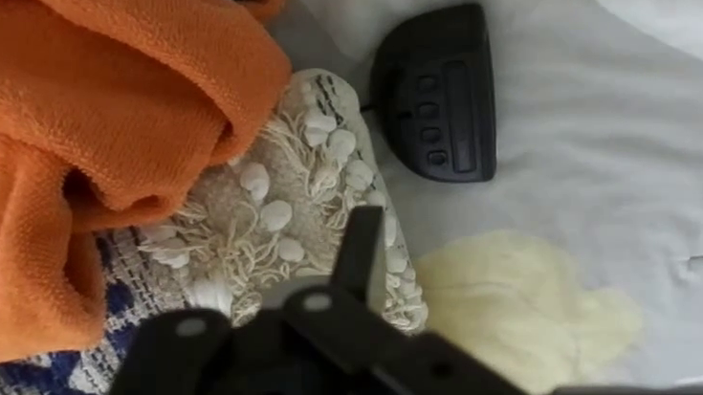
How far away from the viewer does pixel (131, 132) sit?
27.3 centimetres
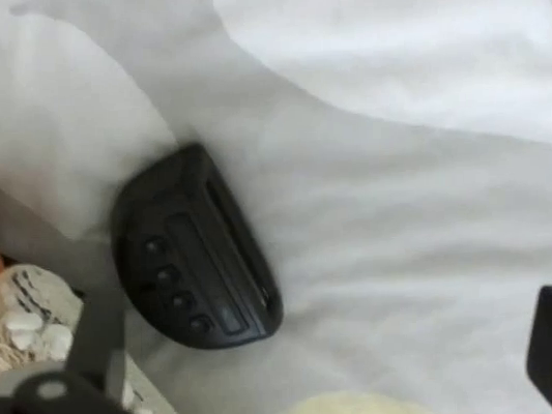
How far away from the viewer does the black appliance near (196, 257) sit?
34.7 centimetres
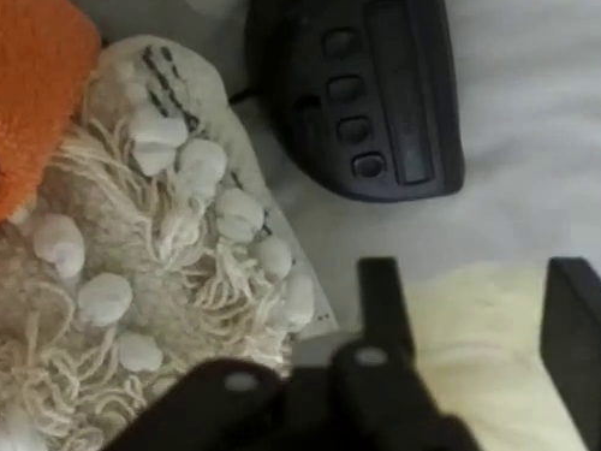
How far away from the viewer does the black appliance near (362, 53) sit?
26.8 centimetres
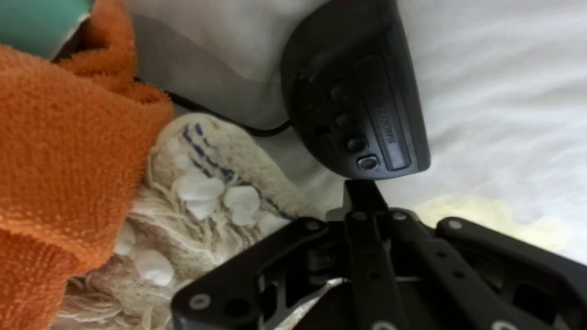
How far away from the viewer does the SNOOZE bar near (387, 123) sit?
15.8 centimetres
